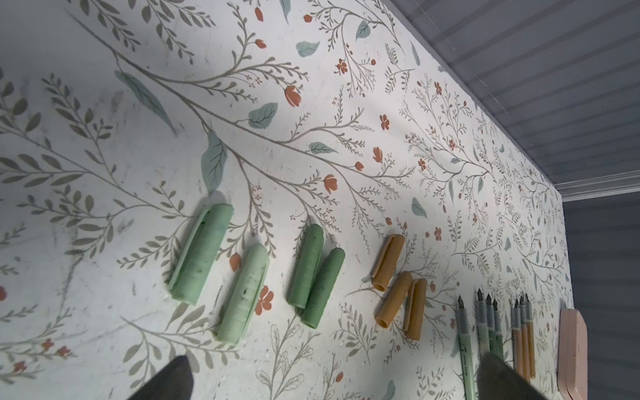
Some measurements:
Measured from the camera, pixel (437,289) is 32 cm away.
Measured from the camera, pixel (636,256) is 64 cm away.
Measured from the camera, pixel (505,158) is 52 cm away.
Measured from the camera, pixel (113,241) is 15 cm away.
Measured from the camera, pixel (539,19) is 38 cm away.
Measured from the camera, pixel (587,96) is 48 cm away.
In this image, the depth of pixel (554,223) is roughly 66 cm.
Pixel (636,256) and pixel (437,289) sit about 68 cm from each other.
